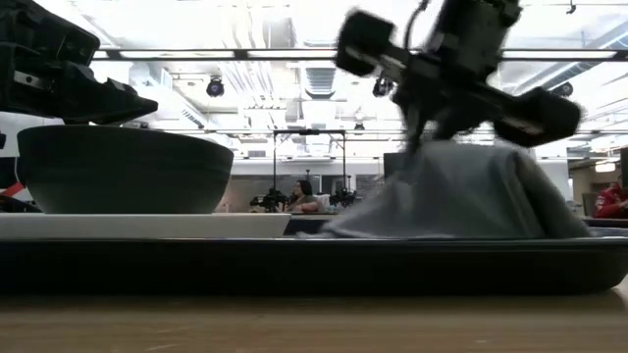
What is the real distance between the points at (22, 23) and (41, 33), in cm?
5.3
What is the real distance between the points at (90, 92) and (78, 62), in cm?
6.8
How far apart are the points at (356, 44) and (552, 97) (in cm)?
14.5
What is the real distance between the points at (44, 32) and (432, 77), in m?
0.404
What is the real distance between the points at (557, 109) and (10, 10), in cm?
55.1
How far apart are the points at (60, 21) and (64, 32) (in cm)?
1.5
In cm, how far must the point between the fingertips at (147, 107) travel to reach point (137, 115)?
2.2
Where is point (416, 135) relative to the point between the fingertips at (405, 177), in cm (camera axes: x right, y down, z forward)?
0.4, -3.1, -1.3
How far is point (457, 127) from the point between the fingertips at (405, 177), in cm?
5.2
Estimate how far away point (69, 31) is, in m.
0.348
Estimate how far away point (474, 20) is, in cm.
23.2
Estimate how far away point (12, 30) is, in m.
0.364
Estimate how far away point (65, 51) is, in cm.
35.9
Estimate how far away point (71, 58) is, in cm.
37.0
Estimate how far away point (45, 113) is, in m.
0.352
